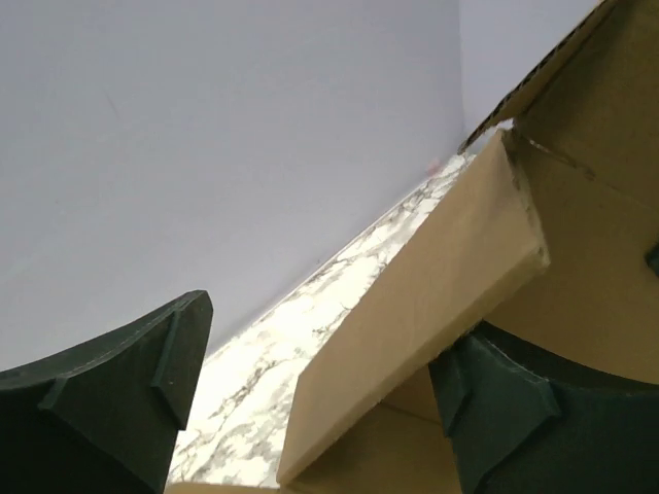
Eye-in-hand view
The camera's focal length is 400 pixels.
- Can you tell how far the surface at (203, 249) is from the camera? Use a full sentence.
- The surface at (203, 249) lies at roughly 496 mm from the camera.
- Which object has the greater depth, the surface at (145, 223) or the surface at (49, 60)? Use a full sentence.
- Of the two, the surface at (145, 223) and the surface at (49, 60), the farther is the surface at (145, 223).
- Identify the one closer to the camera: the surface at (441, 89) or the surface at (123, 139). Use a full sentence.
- The nearer to the camera, of the surface at (441, 89) and the surface at (123, 139), is the surface at (123, 139).
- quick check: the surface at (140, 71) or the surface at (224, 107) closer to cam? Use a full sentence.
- Comparing the surface at (140, 71) with the surface at (224, 107), the nearer to the camera is the surface at (140, 71).
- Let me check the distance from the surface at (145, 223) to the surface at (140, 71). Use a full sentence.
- Going straight from the surface at (145, 223) to the surface at (140, 71) covers 154 mm.
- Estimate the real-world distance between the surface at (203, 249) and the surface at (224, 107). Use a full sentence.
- The distance of the surface at (203, 249) from the surface at (224, 107) is about 170 mm.
